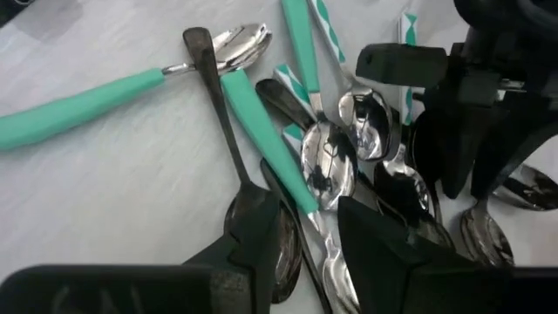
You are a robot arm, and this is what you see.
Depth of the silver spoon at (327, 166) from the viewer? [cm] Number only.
18.4
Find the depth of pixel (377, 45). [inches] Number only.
6.2
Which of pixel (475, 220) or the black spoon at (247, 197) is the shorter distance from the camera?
black spoon at (247, 197)
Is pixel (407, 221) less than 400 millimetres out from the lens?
yes
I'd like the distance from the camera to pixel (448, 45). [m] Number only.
0.262
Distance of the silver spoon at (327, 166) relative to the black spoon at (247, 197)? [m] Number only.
0.056
